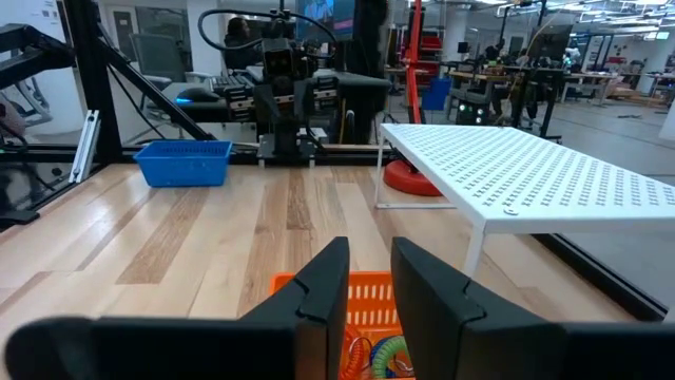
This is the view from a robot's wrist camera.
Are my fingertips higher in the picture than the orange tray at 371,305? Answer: yes
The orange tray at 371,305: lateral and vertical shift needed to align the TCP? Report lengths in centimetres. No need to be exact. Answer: right: 2 / down: 15
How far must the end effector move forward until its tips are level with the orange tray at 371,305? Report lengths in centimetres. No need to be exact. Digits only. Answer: 16
